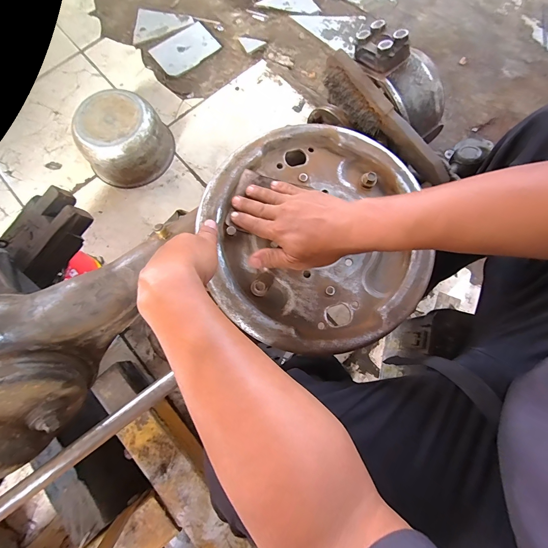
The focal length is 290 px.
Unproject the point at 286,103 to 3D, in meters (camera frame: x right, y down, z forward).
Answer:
(0.038, -0.500, 0.858)

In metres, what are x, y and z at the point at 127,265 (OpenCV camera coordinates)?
(-0.198, -0.012, 0.395)

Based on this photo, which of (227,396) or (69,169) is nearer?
(227,396)

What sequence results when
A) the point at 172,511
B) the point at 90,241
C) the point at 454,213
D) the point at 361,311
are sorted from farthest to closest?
1. the point at 90,241
2. the point at 172,511
3. the point at 361,311
4. the point at 454,213

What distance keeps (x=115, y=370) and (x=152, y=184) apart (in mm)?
498

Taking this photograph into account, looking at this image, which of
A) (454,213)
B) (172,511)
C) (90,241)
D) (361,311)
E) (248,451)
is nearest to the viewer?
(248,451)

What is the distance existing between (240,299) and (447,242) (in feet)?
0.740

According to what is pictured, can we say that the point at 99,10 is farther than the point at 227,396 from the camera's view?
Yes

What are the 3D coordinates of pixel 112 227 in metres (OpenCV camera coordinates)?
(-0.426, -0.123, 0.774)

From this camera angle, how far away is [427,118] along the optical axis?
43.8 centimetres

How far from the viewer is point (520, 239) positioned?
246 mm

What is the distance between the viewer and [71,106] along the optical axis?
2.795ft

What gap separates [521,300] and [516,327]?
0.034 m

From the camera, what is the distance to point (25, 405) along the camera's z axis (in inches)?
13.98

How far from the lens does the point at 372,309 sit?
36.6 cm

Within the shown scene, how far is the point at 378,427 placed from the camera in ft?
0.863

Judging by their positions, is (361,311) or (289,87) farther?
(289,87)

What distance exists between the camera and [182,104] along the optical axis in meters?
0.853

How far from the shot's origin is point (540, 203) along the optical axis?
22.4cm

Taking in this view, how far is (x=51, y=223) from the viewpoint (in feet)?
1.764

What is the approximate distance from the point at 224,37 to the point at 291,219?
0.913 metres

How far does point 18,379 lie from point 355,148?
1.638 feet

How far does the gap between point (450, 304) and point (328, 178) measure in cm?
50.9
